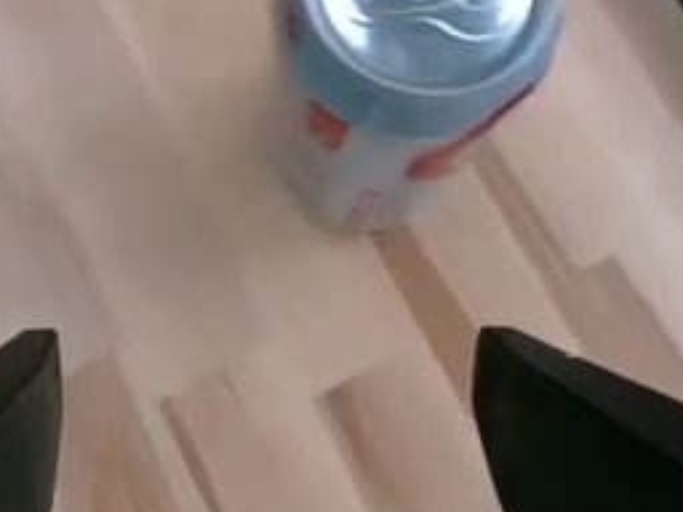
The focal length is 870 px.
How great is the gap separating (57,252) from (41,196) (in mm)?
21

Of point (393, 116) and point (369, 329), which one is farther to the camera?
point (369, 329)

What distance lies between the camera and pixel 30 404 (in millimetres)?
86

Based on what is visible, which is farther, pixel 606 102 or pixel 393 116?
pixel 606 102

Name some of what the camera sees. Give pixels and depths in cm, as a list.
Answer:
- silver can (422, 41): 18.6 cm

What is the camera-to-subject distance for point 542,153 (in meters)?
0.315

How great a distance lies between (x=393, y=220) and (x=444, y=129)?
0.313 ft

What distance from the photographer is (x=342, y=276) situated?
30.1cm

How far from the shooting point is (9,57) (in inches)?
11.83

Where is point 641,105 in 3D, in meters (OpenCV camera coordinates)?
(0.103, -0.053, 0.322)

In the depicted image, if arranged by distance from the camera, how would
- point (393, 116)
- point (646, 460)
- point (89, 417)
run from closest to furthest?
point (646, 460) < point (393, 116) < point (89, 417)

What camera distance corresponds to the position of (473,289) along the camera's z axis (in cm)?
30.5

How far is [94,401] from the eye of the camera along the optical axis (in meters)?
0.285

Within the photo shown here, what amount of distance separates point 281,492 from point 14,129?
15.7 cm

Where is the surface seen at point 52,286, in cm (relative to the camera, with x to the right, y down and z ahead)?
(-10.0, 1.1, 28.9)

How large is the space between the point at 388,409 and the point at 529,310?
0.058 metres

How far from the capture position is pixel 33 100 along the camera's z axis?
0.981ft

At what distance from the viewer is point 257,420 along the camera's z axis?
11.41 inches
